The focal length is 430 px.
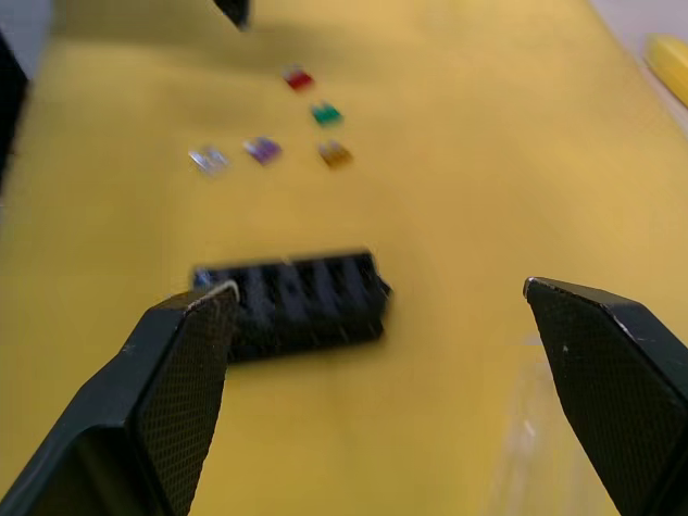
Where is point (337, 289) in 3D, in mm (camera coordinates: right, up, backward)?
(-3, -14, -199)

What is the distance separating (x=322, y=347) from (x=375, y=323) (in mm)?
28

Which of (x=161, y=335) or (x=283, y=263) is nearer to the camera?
(x=161, y=335)

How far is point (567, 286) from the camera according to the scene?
0.298ft

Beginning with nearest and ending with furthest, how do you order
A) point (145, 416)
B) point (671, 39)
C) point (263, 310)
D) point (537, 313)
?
point (145, 416) → point (537, 313) → point (263, 310) → point (671, 39)

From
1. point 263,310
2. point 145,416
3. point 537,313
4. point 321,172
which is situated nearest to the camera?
point 145,416

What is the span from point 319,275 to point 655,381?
0.15 m

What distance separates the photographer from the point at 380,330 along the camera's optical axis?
20.7 cm

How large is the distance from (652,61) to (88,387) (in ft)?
1.67

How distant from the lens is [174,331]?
0.228ft

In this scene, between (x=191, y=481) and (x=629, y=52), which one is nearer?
(x=191, y=481)

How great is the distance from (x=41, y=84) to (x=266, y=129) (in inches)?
5.89

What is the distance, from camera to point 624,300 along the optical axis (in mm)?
77

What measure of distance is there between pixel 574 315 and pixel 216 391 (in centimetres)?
7.2

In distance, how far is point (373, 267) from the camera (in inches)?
8.18

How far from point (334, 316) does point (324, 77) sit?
20.2cm

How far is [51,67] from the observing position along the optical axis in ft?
0.93

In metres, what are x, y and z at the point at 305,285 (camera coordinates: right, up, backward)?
(-0.017, -0.012, -0.198)

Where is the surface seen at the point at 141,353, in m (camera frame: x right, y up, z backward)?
(-0.031, -0.015, -0.065)

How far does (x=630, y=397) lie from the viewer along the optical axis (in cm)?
6.6

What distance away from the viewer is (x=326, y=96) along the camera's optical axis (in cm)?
30.6

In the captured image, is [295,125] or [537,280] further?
[295,125]

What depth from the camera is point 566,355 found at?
8.6cm
